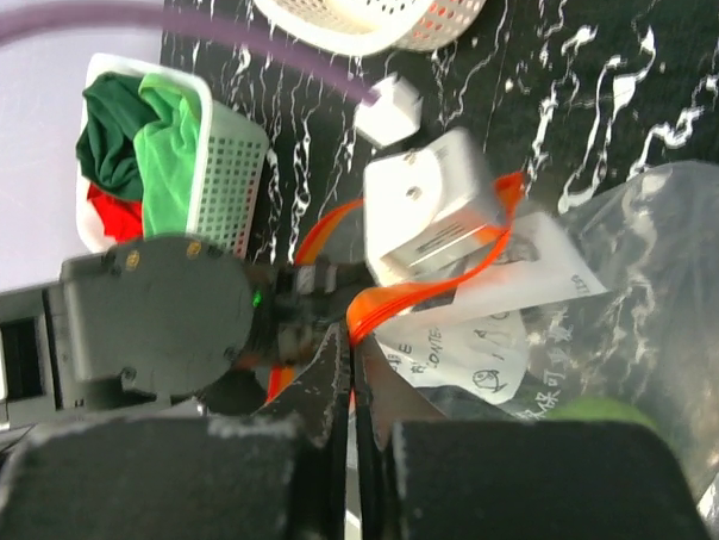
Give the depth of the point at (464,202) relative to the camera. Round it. 16 centimetres
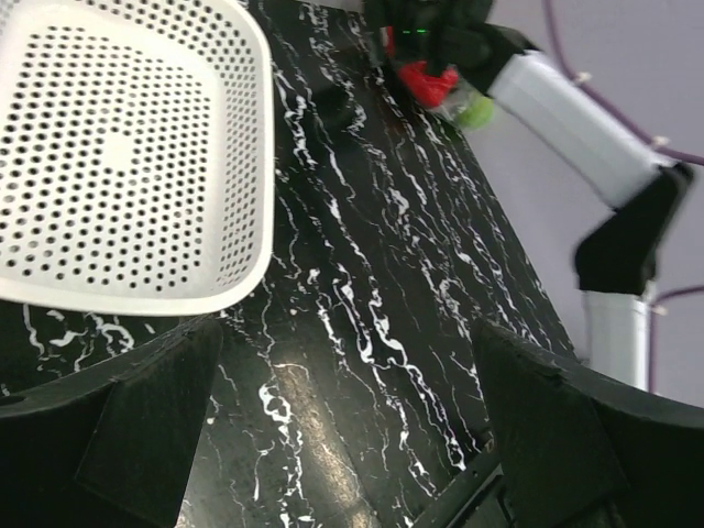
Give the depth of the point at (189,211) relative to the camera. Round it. 42 centimetres
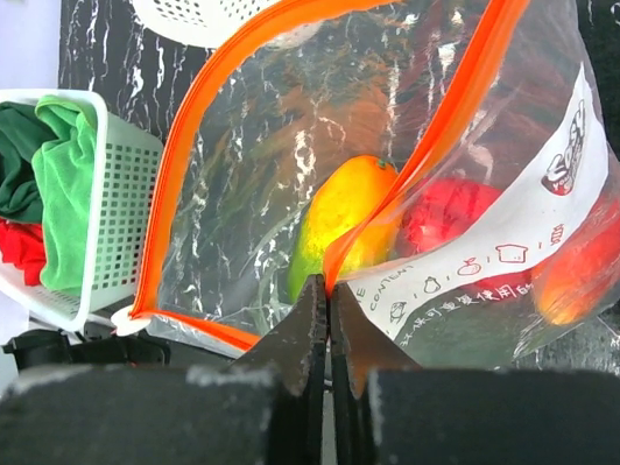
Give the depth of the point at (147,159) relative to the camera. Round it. 55 centimetres
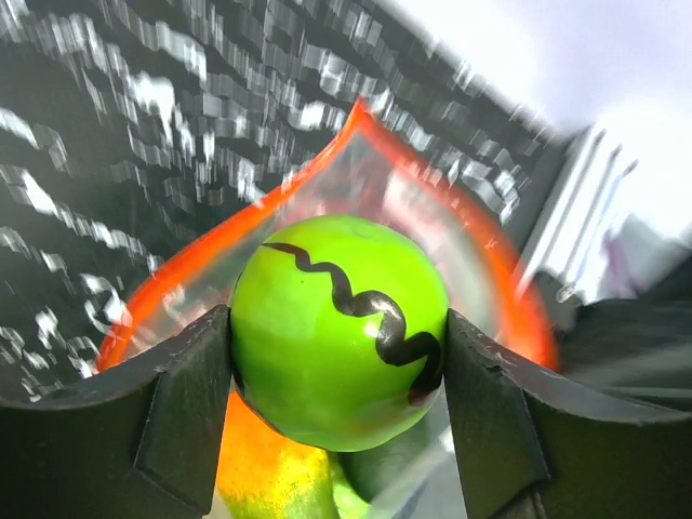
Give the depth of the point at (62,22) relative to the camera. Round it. 35 centimetres
